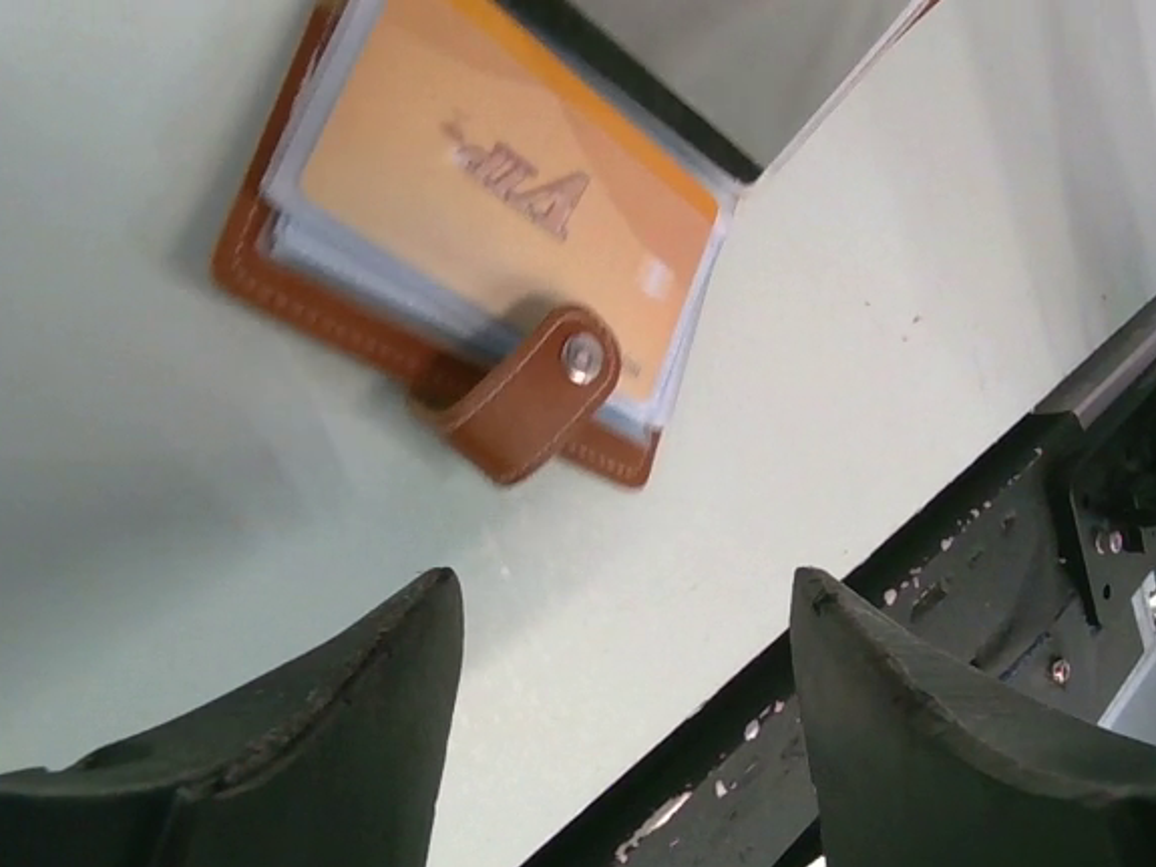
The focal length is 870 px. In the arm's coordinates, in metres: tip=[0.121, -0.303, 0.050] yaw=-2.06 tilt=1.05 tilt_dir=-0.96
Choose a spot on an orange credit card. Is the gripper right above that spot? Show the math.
Orange credit card: at (477, 161)
Going straight down, the gripper lands at: (495, 569)
Error right in the picture: about -0.011 m
Error up in the picture: about 0.080 m
Picture right, in the arm's axes = (cos(yaw), sin(yaw)) = (cos(-2.06), sin(-2.06)) = (-0.470, -0.883)
Picture up, in the arm's axes = (-sin(yaw), cos(yaw)) = (0.883, -0.470)
Move = error right * picture right + error up * picture up = -0.011 * (-0.470, -0.883) + 0.080 * (0.883, -0.470) = (0.076, -0.028) m
Goal = tip + move = (0.121, -0.303) + (0.076, -0.028) = (0.197, -0.331) m
Distance to move = sqrt(0.076^2 + (-0.028)^2) = 0.081 m
Lined up (within 0.02 m)? 0.081 >= 0.02, so no
